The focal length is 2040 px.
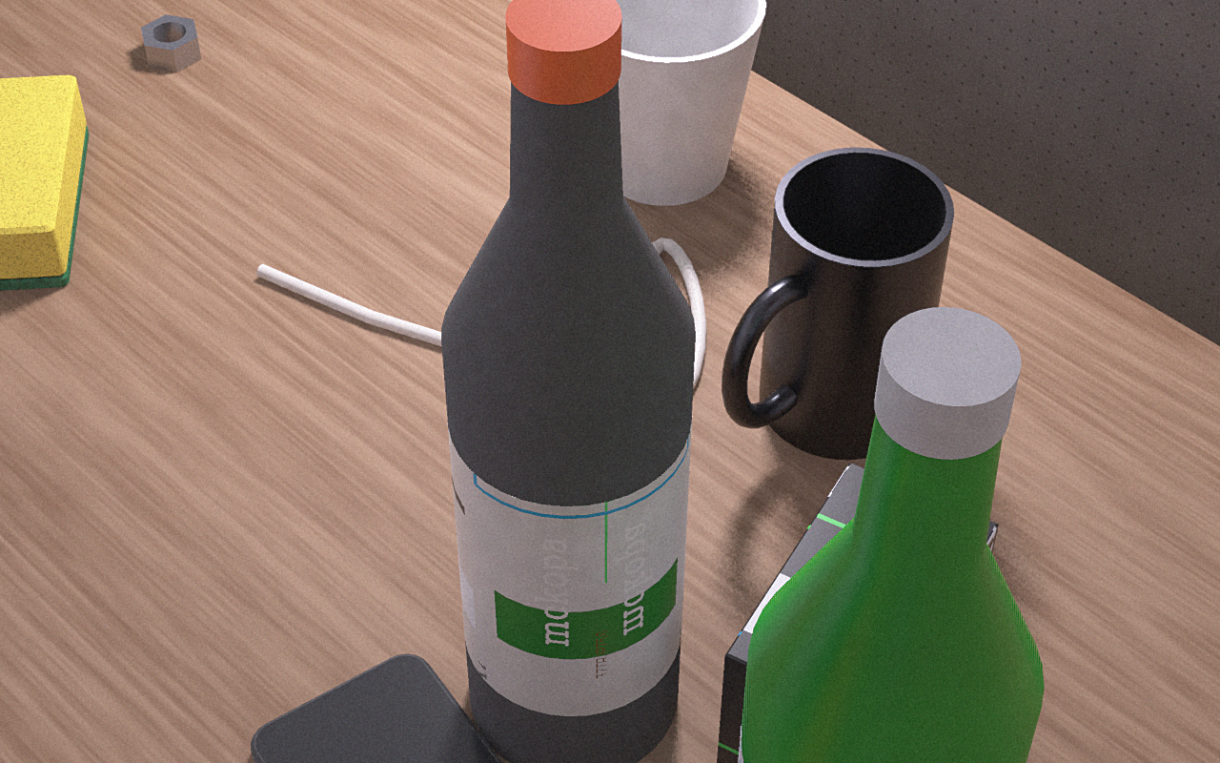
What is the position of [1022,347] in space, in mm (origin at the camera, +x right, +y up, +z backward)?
(175, 14, -865)

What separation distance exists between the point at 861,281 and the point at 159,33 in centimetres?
42.1

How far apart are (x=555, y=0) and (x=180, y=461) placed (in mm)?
355

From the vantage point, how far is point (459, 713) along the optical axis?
0.727 meters

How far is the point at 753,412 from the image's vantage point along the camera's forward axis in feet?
2.586

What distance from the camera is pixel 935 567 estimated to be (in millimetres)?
471

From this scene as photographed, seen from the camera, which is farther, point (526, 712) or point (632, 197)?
point (632, 197)

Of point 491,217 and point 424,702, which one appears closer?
point 424,702

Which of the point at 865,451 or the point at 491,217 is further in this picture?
the point at 491,217

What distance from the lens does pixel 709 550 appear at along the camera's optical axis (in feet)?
2.589

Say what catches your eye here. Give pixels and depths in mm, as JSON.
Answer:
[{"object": "nut", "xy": [171, 43], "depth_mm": 985}, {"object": "bottle", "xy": [569, 422], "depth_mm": 582}]

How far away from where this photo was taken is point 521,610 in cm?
65.2

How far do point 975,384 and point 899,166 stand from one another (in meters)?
0.362

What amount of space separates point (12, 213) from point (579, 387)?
15.25 inches

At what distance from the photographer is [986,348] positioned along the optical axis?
17.46 inches

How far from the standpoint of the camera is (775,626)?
51.7cm

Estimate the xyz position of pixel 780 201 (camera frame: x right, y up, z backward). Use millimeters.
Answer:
(64, 68, -768)

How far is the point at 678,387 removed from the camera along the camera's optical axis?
0.598 m
